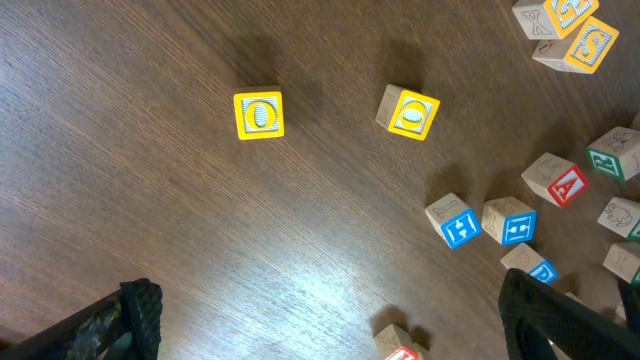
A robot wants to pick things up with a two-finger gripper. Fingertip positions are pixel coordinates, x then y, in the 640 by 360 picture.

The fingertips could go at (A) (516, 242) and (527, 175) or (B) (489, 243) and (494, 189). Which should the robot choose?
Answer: B

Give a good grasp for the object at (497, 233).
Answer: [[498, 247], [502, 181]]

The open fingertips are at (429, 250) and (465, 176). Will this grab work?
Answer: Yes

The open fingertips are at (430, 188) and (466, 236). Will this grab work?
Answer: Yes

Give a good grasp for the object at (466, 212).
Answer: [[421, 232], [472, 199]]

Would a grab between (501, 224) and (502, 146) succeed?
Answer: No

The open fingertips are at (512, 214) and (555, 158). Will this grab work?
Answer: No

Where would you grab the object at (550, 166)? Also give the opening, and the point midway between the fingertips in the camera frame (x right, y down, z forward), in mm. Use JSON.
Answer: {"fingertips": [[545, 212], [553, 132]], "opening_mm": 81, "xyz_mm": [208, -5, 293]}

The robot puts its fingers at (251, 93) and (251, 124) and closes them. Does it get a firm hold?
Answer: No

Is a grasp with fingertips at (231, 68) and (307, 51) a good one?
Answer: No

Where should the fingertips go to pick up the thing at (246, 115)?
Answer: [[222, 111], [297, 106]]

